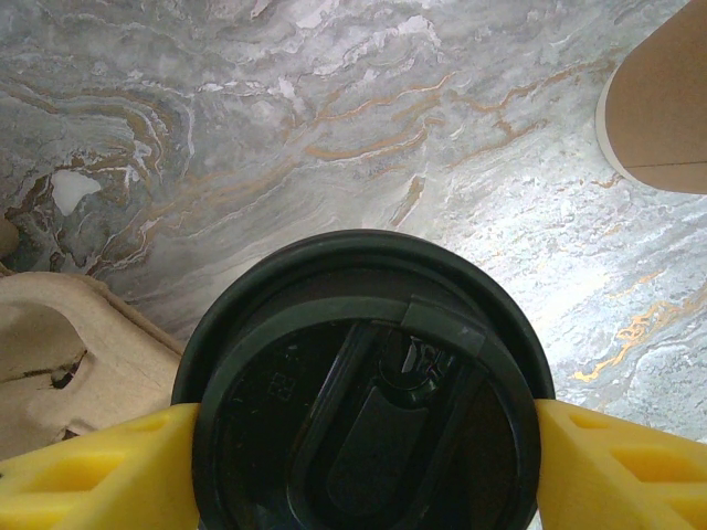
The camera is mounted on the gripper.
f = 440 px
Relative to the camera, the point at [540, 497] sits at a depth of 0.085 metres.
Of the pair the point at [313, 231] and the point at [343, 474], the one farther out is the point at [313, 231].
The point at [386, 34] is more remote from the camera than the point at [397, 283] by 0.099 metres.
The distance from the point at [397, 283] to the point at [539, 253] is 0.131 metres.
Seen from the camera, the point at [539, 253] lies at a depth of 0.194 metres.
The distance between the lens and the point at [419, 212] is 0.192 metres.
